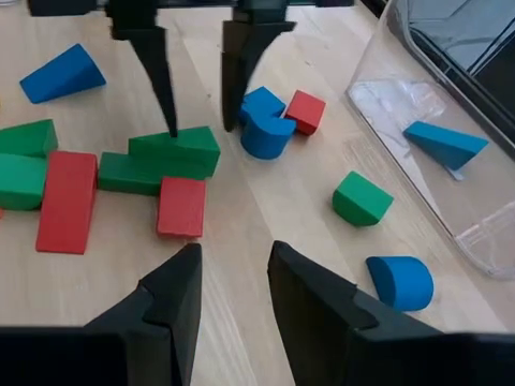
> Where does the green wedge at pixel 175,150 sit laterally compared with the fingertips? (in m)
0.033 m to the left
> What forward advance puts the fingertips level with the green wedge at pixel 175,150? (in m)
0.147 m
